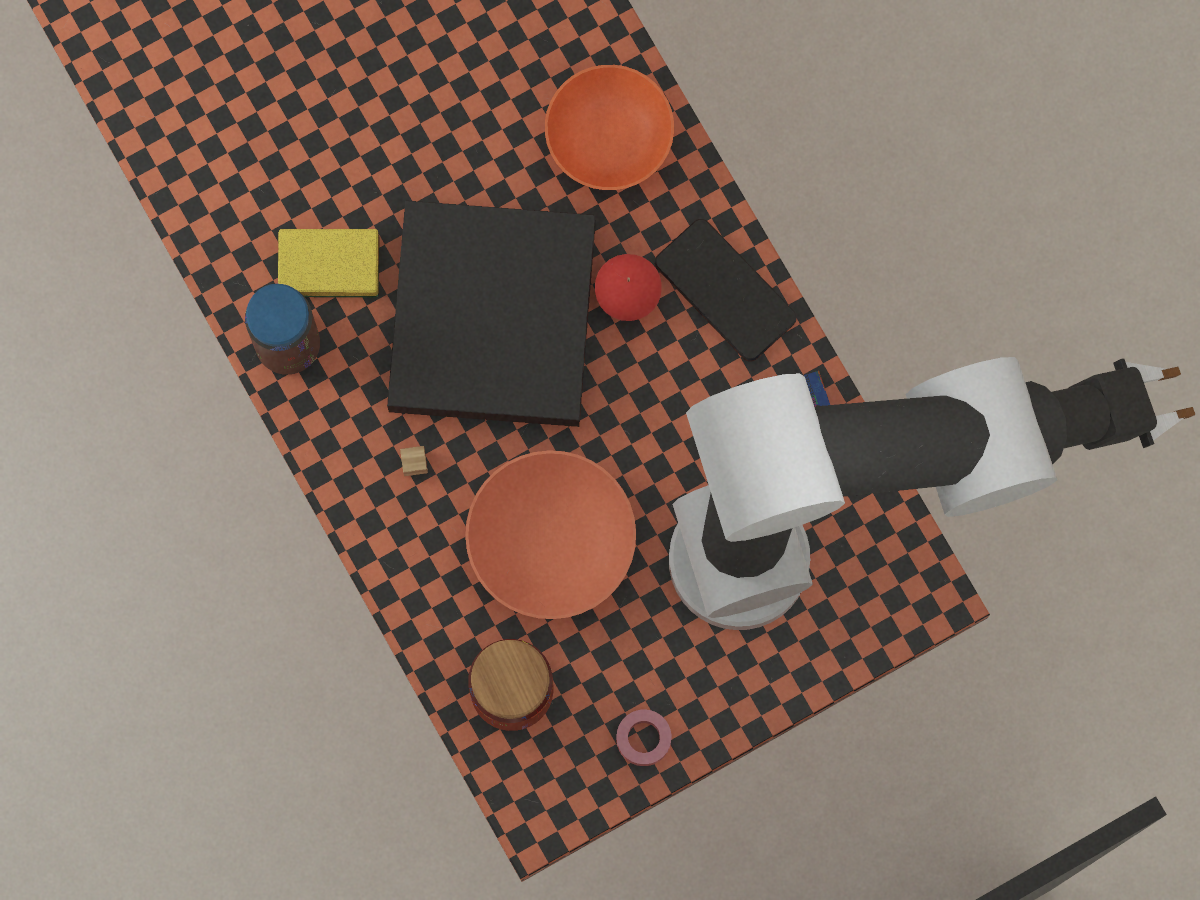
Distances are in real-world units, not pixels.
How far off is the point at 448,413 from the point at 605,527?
0.642 ft

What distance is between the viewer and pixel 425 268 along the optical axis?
4113 millimetres

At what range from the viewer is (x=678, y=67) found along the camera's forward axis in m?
4.947

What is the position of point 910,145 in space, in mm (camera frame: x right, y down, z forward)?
(376, -369, 4930)

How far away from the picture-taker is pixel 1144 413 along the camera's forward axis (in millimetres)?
3808

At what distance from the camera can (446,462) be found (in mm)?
4114

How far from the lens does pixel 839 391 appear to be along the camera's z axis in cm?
412.8

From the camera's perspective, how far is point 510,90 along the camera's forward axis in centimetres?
418.4

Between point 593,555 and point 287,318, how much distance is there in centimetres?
39.4

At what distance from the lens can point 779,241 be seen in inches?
193.23

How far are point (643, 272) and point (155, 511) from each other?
0.983 metres

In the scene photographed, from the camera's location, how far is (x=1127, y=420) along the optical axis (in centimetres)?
379.2

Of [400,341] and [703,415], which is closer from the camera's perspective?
[703,415]

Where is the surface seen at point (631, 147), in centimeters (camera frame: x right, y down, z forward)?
(3.2, -31.0, 416.9)

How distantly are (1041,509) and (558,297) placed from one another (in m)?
0.961

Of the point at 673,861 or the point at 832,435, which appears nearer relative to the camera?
the point at 832,435

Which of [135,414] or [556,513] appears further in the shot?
[135,414]
